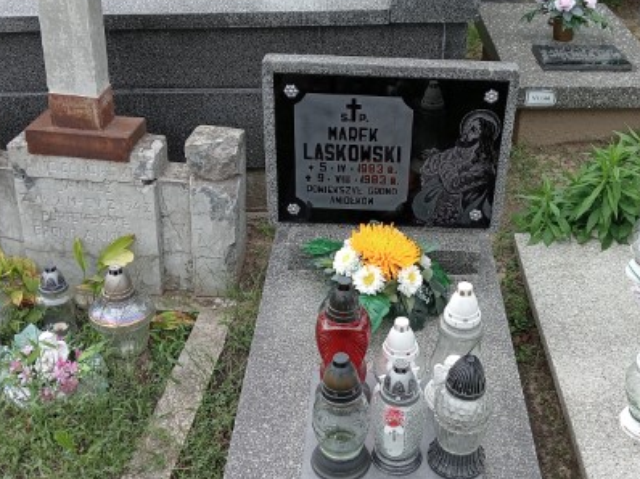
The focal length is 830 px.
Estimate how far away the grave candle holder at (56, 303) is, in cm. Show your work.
Opposite edges: (46, 266), (74, 332)
Real span: about 18.4 cm
Apparent span = sqrt((74 - 46)^2 + (332 - 266)^2) = 72 px
Distance from the camera = focal length * real span / apparent span = 830 * 18.4 / 72 = 212.1 cm
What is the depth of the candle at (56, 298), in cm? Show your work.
Opposite edges: (53, 266), (57, 323)
Real span: about 14.8 cm
Apparent span = sqrt((57 - 53)^2 + (323 - 266)^2) = 57 px
Distance from the camera = focal length * real span / apparent span = 830 * 14.8 / 57 = 215.5 cm
